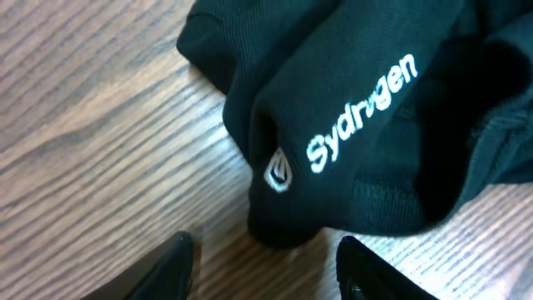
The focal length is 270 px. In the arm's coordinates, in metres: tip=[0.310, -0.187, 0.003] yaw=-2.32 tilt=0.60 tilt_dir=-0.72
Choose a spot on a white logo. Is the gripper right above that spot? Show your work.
White logo: at (278, 174)
Where the gripper would land: (265, 240)
Offset right in the image: about 0.005 m
Offset up in the image: about 0.024 m
Image right, in the arm's axes = (cos(yaw), sin(yaw)) = (cos(-2.32), sin(-2.32)) = (-0.681, -0.732)
Image up, in the arm's axes = (-sin(yaw), cos(yaw)) = (0.732, -0.681)
Move = offset right * image right + offset up * image up = 0.005 * (-0.681, -0.732) + 0.024 * (0.732, -0.681) = (0.014, -0.020) m
Target = tip + move = (0.310, -0.187) + (0.014, -0.020) = (0.324, -0.207) m
Distance to move = sqrt(0.014^2 + (-0.020)^2) = 0.024 m
Lined up (within 0.02 m)? 0.024 >= 0.02, so no
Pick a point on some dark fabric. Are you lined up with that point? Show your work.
Dark fabric: at (376, 87)
Where the gripper would land: (265, 240)
Offset right in the image: about 0.031 m
Offset up in the image: about 0.048 m
Image right, in the arm's axes = (cos(yaw), sin(yaw)) = (cos(-2.32), sin(-2.32)) = (-0.681, -0.732)
Image up, in the arm's axes = (-sin(yaw), cos(yaw)) = (0.732, -0.681)
Move = offset right * image right + offset up * image up = 0.031 * (-0.681, -0.732) + 0.048 * (0.732, -0.681) = (0.014, -0.055) m
Target = tip + move = (0.310, -0.187) + (0.014, -0.055) = (0.324, -0.242) m
Distance to move = sqrt(0.014^2 + (-0.055)^2) = 0.057 m
Lined up (within 0.02 m)? 0.057 >= 0.02, so no
